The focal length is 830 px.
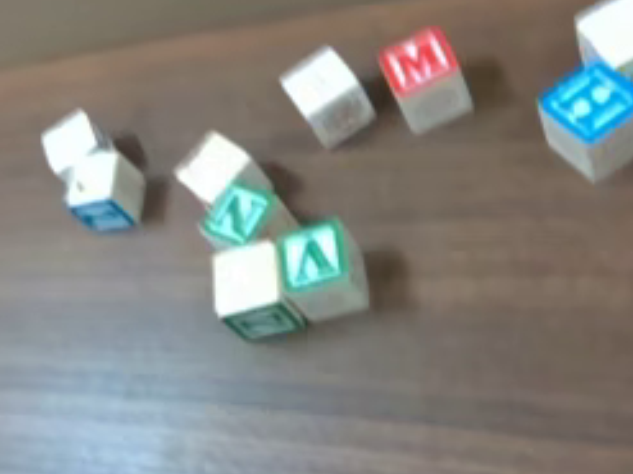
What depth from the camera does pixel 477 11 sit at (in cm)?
43.4

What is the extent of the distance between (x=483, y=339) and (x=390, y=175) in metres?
0.095

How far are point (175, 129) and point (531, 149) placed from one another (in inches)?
7.79

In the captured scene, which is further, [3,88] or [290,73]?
[3,88]

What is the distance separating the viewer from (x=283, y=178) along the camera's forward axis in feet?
1.399

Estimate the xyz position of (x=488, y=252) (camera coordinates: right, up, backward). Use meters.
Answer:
(0.071, -0.006, -0.366)

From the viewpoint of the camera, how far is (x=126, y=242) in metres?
0.446

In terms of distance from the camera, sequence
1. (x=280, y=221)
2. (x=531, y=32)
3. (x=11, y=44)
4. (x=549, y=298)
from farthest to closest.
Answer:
1. (x=11, y=44)
2. (x=531, y=32)
3. (x=280, y=221)
4. (x=549, y=298)

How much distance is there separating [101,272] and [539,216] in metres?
0.224

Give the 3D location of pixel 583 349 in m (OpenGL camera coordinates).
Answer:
(0.099, -0.042, -0.333)

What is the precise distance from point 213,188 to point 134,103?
128 millimetres

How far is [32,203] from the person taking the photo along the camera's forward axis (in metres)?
0.489

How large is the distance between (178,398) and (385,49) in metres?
0.209

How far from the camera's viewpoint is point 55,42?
538 millimetres

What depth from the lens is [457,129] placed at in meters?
0.404

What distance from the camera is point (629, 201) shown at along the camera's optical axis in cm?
35.5

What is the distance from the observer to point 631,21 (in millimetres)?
360

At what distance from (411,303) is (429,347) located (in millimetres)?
22

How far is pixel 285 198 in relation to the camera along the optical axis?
420 mm

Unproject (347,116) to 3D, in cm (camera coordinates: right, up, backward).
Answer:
(1.4, 5.9, -41.3)

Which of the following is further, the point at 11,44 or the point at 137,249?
the point at 11,44

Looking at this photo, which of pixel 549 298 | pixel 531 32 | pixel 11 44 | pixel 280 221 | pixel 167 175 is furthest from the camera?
pixel 11 44

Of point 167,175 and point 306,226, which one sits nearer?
point 306,226
